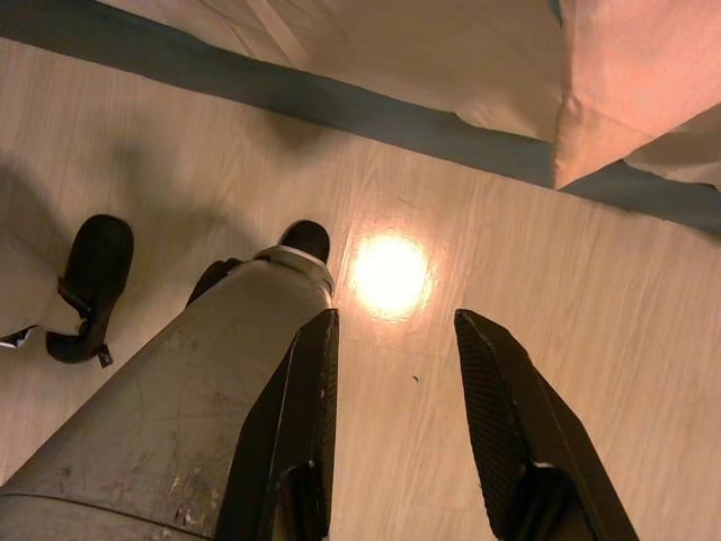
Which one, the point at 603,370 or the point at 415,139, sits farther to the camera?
the point at 603,370

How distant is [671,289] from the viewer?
0.68 meters

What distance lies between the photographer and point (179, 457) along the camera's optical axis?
10.6 centimetres

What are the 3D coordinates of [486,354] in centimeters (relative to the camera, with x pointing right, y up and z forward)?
(2.6, -1.8, 9.0)

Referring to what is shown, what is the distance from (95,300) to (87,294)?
1.1cm

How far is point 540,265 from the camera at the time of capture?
65.8 centimetres

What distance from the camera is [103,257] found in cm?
57.0

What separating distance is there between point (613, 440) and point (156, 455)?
0.79 metres

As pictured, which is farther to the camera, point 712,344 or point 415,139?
point 712,344

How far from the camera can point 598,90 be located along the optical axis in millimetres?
155

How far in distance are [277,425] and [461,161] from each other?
1.873 ft

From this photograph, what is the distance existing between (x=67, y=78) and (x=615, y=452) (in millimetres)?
953

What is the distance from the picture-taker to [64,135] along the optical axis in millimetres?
586

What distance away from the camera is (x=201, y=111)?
0.59 meters

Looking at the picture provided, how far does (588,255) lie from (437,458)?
0.38 metres

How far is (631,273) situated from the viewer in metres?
0.68

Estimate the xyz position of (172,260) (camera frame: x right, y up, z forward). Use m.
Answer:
(-0.246, 0.006, 0.614)

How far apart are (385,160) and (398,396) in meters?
0.34

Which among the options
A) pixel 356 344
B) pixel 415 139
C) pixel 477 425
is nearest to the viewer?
pixel 477 425

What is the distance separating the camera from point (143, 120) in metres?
0.59

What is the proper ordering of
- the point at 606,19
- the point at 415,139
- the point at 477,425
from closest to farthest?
the point at 477,425
the point at 606,19
the point at 415,139

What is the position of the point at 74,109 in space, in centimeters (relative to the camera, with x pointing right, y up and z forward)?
(-35.8, 19.8, 58.3)

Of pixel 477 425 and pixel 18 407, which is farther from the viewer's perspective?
pixel 18 407
